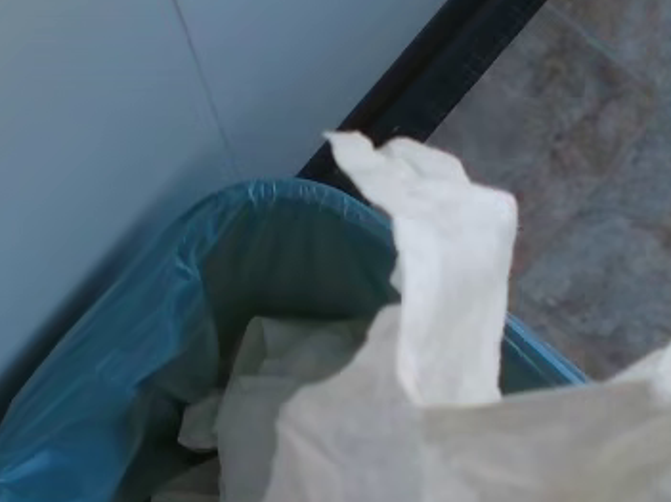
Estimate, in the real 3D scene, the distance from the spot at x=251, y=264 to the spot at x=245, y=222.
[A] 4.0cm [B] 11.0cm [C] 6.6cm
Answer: A
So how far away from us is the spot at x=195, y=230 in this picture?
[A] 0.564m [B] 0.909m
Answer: A
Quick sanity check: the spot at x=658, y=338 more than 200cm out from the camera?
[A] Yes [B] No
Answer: B
